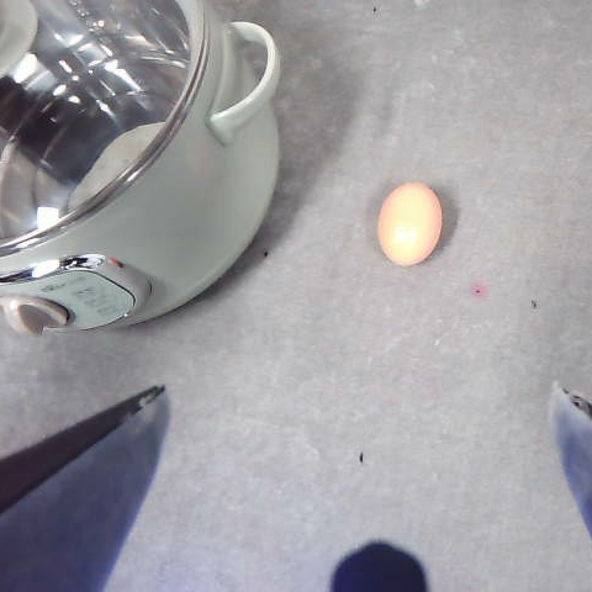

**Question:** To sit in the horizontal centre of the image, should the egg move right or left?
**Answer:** left

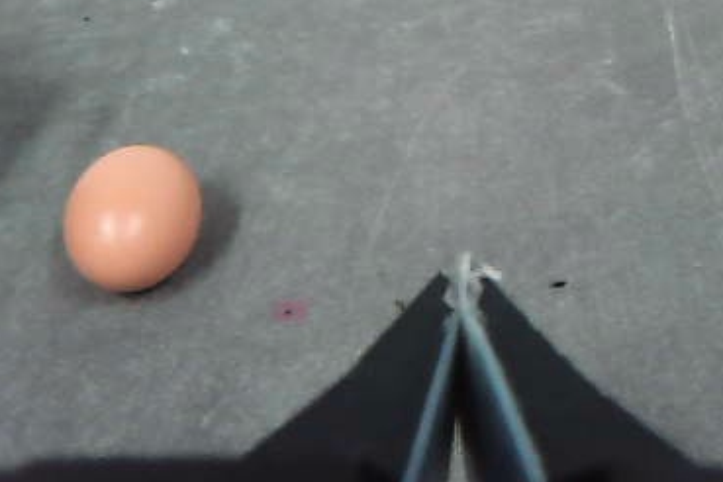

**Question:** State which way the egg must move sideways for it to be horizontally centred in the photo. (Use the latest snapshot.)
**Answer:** right

